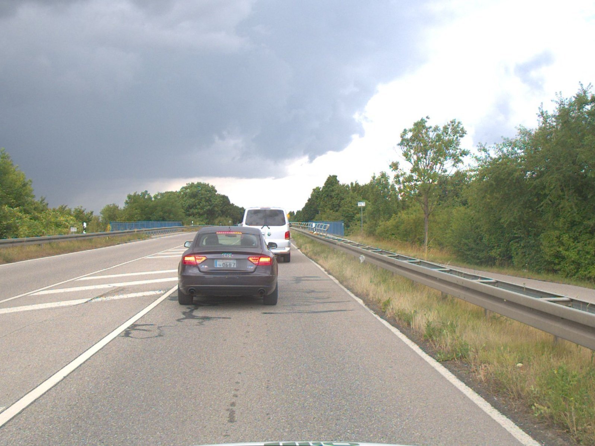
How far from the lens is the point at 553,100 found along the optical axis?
53.6 feet

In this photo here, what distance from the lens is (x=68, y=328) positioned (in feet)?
27.6

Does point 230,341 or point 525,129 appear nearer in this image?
point 230,341

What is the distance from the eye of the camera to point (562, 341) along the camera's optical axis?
6.31 metres

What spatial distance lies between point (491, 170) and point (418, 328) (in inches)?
459

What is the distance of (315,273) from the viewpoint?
17.6 metres

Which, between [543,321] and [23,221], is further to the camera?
[23,221]

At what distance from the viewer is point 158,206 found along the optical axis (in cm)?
7602

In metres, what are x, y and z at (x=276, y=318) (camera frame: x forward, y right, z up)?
(9.53, -0.34, -1.45)

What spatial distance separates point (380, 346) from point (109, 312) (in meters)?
4.84

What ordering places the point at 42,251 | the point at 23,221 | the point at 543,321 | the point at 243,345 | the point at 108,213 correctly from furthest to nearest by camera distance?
the point at 108,213 → the point at 23,221 → the point at 42,251 → the point at 243,345 → the point at 543,321

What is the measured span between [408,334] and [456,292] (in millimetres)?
1005

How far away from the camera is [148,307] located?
34.4ft

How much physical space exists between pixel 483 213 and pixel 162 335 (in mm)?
15559

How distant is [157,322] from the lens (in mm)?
9071

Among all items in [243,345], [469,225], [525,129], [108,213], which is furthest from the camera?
[108,213]

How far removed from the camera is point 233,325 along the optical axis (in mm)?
8751

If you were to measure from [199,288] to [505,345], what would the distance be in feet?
17.4

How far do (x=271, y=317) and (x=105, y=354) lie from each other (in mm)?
3259

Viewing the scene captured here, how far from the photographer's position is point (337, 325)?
29.2 feet

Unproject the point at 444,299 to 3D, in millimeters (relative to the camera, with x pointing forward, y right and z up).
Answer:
(10295, 2499, -1235)

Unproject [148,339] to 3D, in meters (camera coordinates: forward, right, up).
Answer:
(7.78, -1.94, -1.45)

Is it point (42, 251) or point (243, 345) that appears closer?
point (243, 345)
